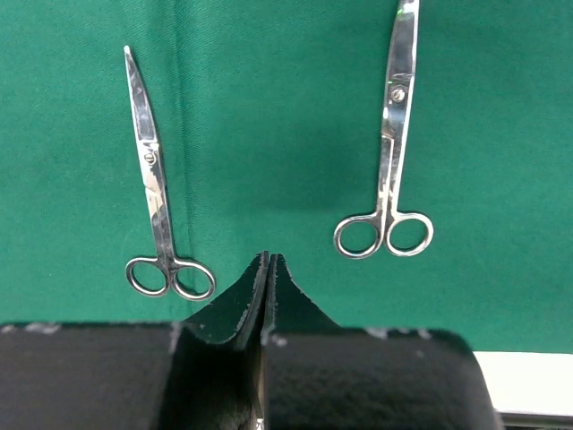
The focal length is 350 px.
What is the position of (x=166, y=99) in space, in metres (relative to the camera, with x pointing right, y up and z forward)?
(-0.051, 0.052, 0.152)

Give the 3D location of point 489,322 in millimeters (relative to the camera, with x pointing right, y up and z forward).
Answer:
(133, -68, 227)

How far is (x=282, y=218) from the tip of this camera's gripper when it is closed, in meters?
0.039

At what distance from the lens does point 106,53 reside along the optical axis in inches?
5.57

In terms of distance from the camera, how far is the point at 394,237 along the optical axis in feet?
0.627

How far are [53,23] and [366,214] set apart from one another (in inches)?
6.25

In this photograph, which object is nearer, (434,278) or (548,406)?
(434,278)

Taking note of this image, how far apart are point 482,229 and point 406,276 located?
0.158 ft

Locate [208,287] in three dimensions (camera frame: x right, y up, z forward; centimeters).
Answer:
(-4.6, -4.1, 21.0)

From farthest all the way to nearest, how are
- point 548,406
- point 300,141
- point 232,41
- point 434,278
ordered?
point 548,406, point 434,278, point 300,141, point 232,41

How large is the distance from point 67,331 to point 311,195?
0.149 metres

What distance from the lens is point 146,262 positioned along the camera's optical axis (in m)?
0.199

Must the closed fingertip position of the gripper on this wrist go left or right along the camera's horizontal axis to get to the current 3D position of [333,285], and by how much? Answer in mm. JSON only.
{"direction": "right", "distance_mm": 34}

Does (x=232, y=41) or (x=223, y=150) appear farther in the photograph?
(x=223, y=150)

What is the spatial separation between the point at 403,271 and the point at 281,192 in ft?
0.287

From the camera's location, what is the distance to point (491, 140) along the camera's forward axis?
16.1cm

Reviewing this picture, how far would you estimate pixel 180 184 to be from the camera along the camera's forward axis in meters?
0.174

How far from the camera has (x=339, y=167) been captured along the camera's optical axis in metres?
0.169

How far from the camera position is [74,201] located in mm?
179

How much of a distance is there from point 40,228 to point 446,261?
225 mm

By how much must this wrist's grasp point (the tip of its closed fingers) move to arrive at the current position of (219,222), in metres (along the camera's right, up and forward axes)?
(-0.029, 0.015, 0.036)

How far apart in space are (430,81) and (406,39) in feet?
0.066

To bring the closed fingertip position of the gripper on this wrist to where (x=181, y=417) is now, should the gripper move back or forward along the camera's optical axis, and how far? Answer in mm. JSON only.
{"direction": "back", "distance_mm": 113}

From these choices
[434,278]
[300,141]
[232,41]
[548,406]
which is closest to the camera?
[232,41]

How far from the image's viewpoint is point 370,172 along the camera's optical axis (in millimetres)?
170

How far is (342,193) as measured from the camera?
0.176 metres
